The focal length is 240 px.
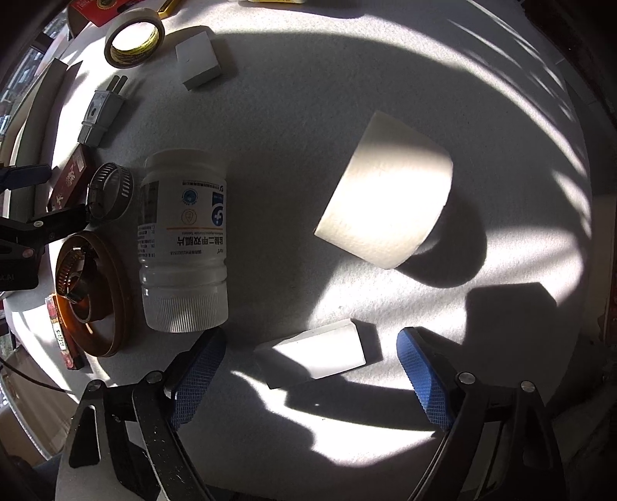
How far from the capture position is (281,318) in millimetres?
122

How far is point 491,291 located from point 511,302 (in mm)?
26

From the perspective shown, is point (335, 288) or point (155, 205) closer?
point (155, 205)

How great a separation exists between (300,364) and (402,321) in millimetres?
60

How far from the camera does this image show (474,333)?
4.94 inches

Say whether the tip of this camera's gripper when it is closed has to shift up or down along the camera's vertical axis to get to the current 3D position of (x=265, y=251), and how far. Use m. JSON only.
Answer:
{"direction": "up", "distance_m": 0.042}

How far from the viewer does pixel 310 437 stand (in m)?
0.133

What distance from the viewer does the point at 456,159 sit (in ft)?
0.371

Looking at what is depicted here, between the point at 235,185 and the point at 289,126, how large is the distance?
0.043 m

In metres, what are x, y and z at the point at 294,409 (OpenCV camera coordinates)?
(-0.011, 0.092, 0.130)

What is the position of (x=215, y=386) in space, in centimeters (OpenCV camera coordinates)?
(-6.0, 7.8, 12.8)

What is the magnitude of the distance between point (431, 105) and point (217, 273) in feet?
0.502

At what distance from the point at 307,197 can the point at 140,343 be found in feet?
0.472

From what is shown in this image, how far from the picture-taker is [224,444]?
0.134m

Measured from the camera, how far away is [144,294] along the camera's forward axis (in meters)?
0.081

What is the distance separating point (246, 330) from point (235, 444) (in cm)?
10.3

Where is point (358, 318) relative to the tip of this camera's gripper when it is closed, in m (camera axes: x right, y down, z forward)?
(0.024, -0.007, -0.006)

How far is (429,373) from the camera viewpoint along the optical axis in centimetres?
7.5

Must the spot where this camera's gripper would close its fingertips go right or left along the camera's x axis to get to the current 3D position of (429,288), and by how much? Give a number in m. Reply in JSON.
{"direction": "right", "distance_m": 0.065}

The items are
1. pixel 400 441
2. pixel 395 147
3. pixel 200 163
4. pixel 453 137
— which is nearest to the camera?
pixel 395 147

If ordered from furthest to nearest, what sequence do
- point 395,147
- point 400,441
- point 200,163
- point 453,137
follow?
point 400,441 → point 453,137 → point 200,163 → point 395,147

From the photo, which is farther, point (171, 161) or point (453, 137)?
point (453, 137)

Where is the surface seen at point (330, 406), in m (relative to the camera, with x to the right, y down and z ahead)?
(0.012, 0.090, 0.130)

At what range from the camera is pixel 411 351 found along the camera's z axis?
0.095m

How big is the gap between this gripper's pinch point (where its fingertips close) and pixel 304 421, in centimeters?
6.7

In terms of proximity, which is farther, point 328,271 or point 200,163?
point 328,271

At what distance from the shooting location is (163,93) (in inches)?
4.16
